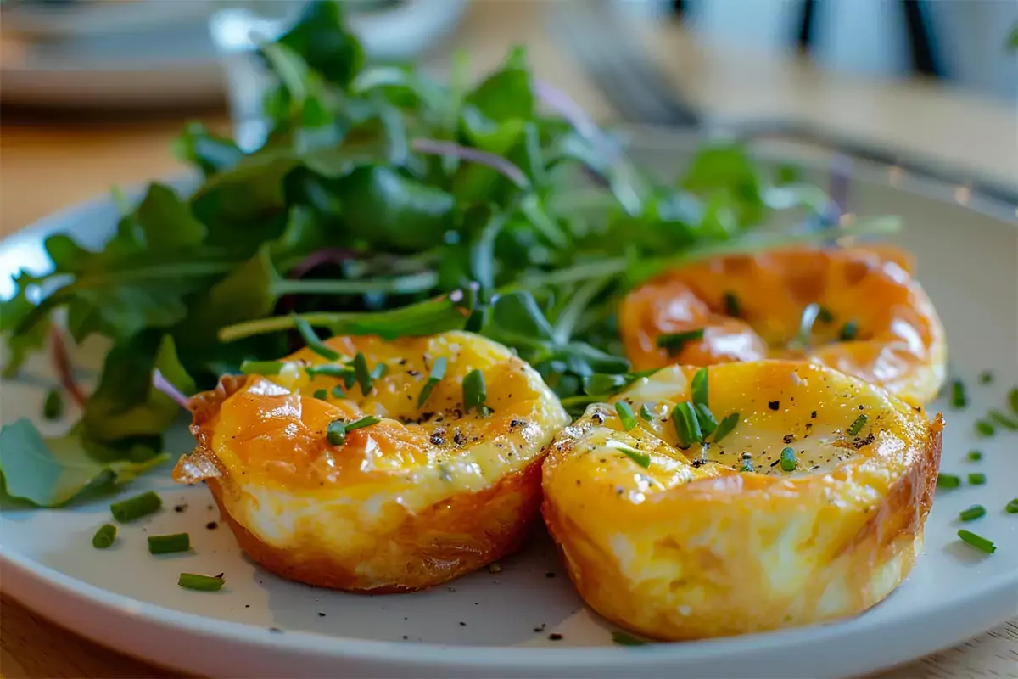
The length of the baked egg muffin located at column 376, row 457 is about 2.8 in.
